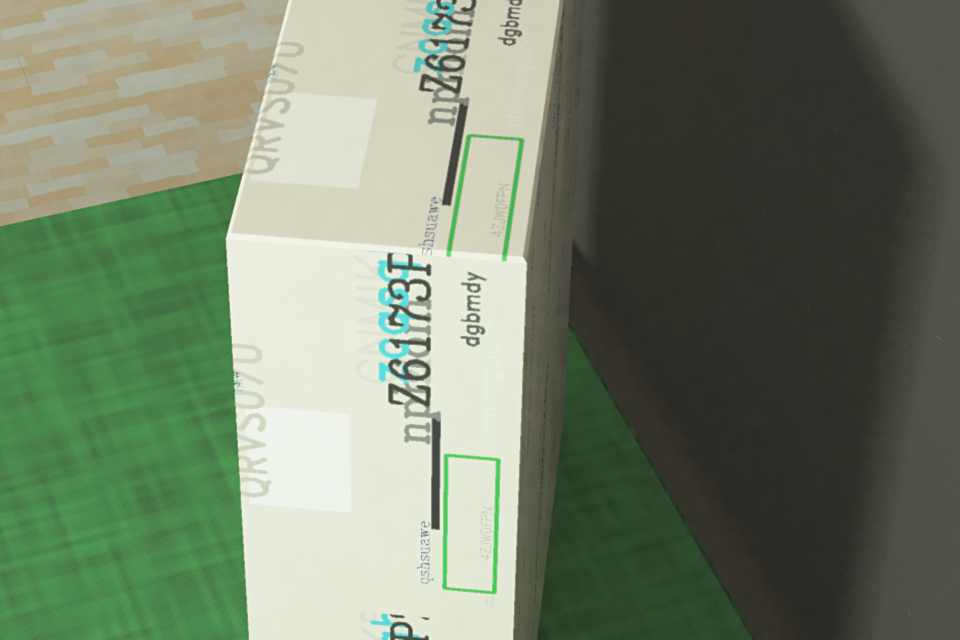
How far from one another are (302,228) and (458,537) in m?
0.082

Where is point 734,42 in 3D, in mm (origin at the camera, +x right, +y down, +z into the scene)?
(63, -69, 706)

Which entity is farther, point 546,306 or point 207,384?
point 207,384

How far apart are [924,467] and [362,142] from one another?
179mm

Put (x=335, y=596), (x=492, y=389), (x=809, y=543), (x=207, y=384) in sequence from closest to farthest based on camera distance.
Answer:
(x=492, y=389), (x=335, y=596), (x=809, y=543), (x=207, y=384)

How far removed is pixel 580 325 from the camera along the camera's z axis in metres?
0.876

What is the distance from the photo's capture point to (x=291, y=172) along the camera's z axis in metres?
0.541

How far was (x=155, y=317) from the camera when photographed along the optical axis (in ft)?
2.688

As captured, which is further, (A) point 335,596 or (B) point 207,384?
(B) point 207,384

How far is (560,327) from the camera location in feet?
2.342

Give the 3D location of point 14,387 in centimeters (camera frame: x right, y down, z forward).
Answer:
(-13.1, 1.9, 79.7)

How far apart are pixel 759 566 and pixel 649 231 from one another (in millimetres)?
99

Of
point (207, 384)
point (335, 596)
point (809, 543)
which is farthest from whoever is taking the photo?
point (207, 384)

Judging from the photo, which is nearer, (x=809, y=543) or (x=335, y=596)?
(x=335, y=596)

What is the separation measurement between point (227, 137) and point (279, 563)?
1.467m

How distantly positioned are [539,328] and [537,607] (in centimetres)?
13.7

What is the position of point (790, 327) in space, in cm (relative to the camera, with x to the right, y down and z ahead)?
(7.8, 0.2, 71.4)

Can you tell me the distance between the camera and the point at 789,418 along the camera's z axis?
729 millimetres

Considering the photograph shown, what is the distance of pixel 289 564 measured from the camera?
0.586m

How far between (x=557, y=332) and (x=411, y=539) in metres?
0.132

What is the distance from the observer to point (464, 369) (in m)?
0.543

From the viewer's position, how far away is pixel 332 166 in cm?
54.2

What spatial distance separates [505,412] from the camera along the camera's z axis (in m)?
0.550
